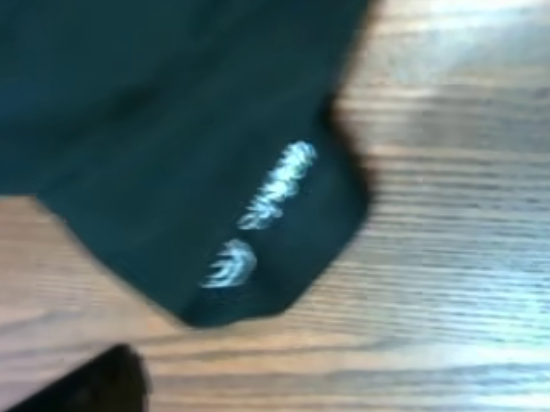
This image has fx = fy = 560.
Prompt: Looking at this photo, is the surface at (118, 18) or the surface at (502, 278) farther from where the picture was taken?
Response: The surface at (118, 18).

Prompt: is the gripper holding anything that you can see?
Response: nothing visible

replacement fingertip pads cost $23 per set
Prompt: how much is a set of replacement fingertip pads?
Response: A set costs $23.

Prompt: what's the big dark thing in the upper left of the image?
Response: a piece of dark fabric

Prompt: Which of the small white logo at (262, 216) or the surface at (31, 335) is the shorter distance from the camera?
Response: The small white logo at (262, 216).

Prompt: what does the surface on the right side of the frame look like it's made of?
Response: wood, with visible grain

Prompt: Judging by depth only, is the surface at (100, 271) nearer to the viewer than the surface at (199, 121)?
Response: No.

